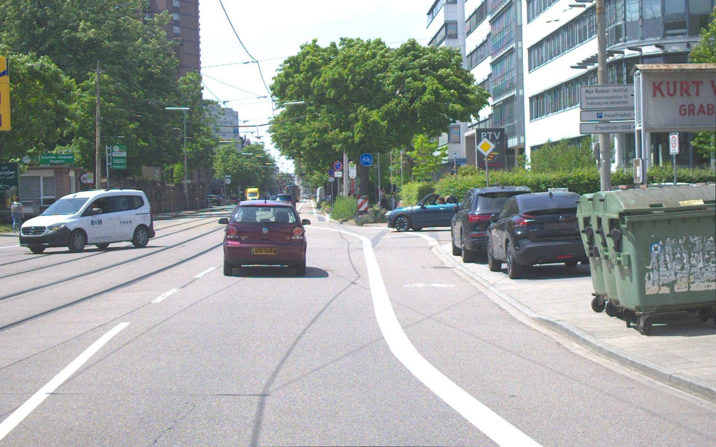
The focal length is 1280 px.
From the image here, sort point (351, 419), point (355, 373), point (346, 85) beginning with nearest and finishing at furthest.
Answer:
1. point (351, 419)
2. point (355, 373)
3. point (346, 85)

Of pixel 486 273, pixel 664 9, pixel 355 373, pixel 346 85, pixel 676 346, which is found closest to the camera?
pixel 355 373

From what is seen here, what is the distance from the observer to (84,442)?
8134 millimetres

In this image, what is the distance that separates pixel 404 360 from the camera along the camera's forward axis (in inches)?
473

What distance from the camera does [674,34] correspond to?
183 feet

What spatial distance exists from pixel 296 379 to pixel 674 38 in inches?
1890

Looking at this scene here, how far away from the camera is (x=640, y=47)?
56.7 meters

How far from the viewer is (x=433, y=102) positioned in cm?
5952

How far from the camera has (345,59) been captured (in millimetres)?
64163

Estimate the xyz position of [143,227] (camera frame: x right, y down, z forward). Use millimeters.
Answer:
(-6503, 242, 39082)

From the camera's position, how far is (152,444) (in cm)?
805

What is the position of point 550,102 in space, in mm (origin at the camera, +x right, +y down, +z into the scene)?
(11793, -6987, 77374)

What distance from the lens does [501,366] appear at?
1148 centimetres

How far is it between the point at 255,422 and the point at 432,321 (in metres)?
7.20

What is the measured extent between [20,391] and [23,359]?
82.6 inches

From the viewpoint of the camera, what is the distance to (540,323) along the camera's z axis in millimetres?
15786

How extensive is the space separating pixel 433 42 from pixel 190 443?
193 feet

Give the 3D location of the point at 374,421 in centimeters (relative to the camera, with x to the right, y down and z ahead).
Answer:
(13, 139, 884)

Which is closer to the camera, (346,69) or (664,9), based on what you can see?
(664,9)

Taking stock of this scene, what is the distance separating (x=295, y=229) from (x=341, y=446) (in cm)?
1620

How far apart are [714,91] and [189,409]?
2824 cm

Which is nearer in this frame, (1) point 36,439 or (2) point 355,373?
(1) point 36,439

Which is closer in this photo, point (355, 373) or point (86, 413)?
point (86, 413)
